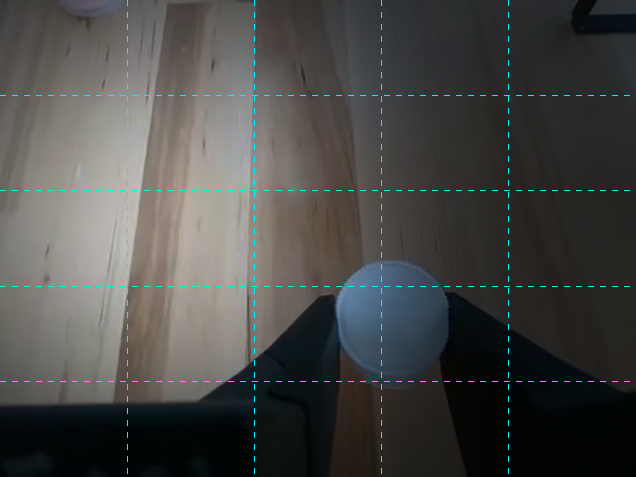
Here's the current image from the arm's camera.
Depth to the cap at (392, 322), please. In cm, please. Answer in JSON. {"answer_cm": 9.3}
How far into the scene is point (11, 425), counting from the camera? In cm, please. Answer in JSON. {"answer_cm": 3.7}
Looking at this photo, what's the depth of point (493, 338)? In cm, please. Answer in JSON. {"answer_cm": 7.7}
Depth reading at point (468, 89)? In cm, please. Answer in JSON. {"answer_cm": 19.4}
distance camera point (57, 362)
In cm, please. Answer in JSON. {"answer_cm": 15.5}
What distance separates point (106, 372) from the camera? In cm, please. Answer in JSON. {"answer_cm": 15.3}
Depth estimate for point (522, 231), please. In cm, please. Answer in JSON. {"answer_cm": 16.7}
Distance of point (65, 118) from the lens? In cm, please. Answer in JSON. {"answer_cm": 19.5}
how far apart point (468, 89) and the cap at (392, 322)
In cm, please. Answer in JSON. {"answer_cm": 14.4}
